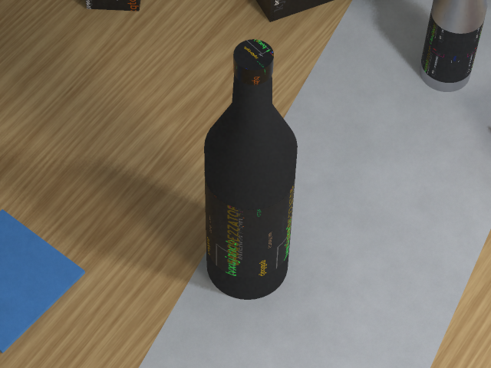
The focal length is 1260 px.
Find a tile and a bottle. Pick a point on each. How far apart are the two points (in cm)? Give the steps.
Tile: pixel (28, 278), depth ~ 116.4 cm
Bottle: pixel (249, 182), depth ~ 100.5 cm
Offset across the image ~ 22.1 cm
Depth offset = 116.4 - 100.5 = 15.9 cm
Total distance = sqrt(offset across the image**2 + depth offset**2) = sqrt(22.1**2 + 15.9**2) = 27.2 cm
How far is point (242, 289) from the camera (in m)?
1.144
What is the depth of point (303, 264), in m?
1.181
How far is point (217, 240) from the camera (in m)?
1.096
